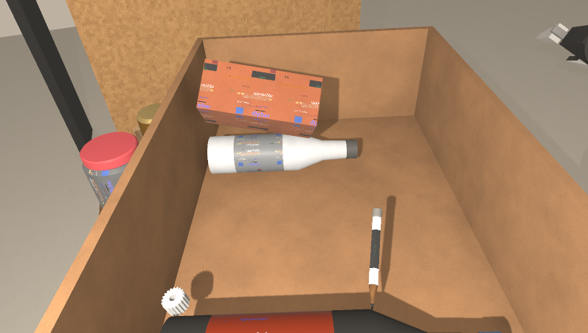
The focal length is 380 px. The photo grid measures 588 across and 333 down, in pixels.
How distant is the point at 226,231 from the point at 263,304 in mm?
127

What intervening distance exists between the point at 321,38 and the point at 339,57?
0.048 meters

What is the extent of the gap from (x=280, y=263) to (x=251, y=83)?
0.774 feet

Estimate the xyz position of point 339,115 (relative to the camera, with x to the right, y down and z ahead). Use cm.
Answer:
(8.7, -9.8, 73.4)

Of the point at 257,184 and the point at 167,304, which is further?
the point at 257,184

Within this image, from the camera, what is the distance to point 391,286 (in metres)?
0.441

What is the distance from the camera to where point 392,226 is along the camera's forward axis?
1.684ft

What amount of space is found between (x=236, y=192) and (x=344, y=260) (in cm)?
20.2

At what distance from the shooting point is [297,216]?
0.536 m

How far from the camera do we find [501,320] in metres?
0.402

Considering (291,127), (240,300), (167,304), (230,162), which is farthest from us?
(230,162)

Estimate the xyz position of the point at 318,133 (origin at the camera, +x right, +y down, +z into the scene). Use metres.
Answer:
(0.045, -0.061, 0.702)

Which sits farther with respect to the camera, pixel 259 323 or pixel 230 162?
pixel 230 162

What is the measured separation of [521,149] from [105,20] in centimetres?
82.2

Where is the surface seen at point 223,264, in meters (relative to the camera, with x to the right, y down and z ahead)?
(-0.088, 0.123, 0.477)

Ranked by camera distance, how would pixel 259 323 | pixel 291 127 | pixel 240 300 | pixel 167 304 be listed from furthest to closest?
pixel 291 127 > pixel 240 300 > pixel 167 304 > pixel 259 323

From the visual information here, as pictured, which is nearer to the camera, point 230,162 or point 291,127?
point 291,127

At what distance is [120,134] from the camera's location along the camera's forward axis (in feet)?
1.791

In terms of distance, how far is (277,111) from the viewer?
50.5cm

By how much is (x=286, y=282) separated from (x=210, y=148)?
241 mm

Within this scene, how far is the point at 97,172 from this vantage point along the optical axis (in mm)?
504

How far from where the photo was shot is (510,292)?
16.29 inches

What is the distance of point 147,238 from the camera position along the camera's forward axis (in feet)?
1.263
